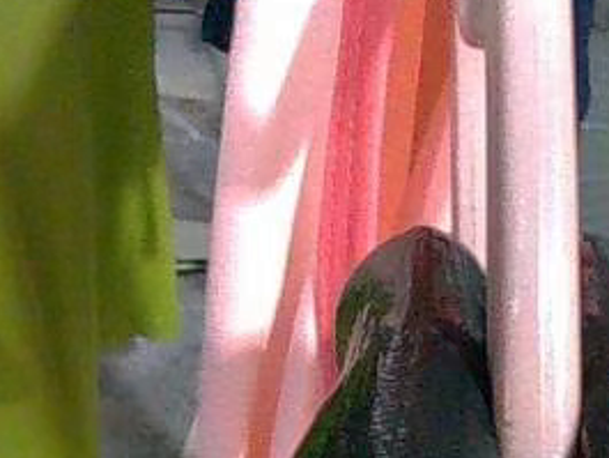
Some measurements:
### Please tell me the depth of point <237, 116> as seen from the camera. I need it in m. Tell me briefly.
0.148 m or so.

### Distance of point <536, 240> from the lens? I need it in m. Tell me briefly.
Maybe 0.066 m.

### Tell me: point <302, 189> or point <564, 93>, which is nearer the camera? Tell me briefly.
Point <564, 93> is the nearer one.

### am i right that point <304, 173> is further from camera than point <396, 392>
yes

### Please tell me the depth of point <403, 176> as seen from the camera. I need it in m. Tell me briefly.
About 0.155 m from the camera.

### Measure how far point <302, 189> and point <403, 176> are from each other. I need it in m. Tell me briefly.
About 0.017 m apart.

